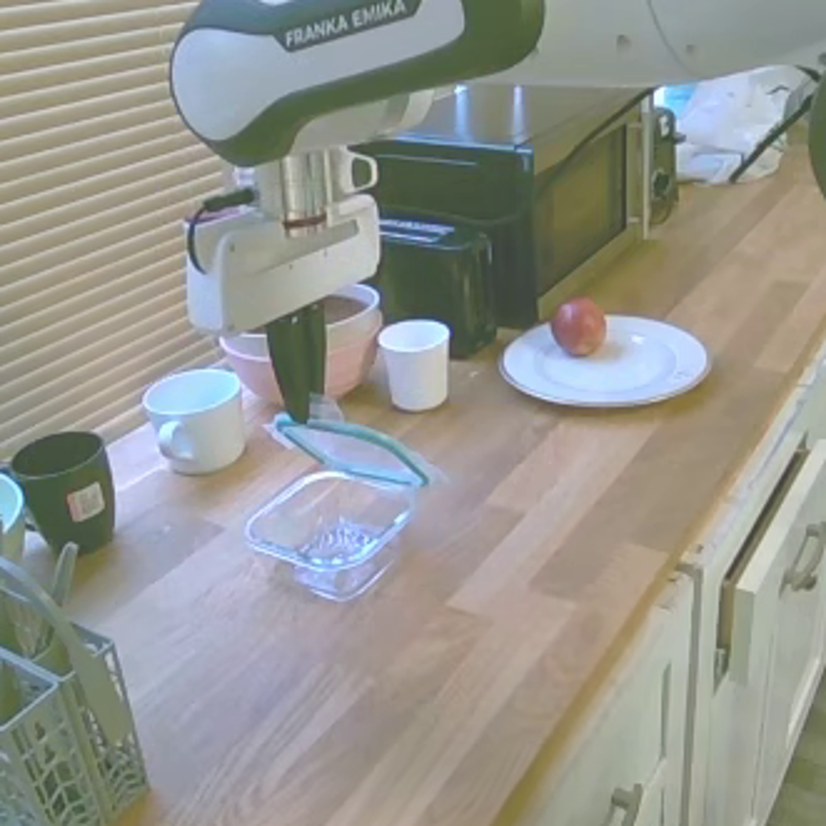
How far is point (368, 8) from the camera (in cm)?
50.9
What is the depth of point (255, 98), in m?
0.56
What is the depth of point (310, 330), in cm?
78.9
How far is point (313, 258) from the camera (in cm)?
76.6
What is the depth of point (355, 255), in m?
0.81
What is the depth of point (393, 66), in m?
0.51
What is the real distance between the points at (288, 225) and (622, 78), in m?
0.31
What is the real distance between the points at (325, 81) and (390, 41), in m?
0.05
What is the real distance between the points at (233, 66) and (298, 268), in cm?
21.5
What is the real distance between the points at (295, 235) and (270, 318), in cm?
6.8
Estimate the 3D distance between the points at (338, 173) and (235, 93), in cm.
17.9
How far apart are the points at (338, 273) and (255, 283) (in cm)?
9.8
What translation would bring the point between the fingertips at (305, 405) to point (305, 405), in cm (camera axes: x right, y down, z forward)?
0.2, 0.0, -1.3
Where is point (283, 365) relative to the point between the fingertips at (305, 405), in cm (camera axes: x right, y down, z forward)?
-1.4, -3.3, -2.4
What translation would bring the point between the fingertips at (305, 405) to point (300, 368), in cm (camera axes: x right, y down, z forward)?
0.1, -3.0, -3.2
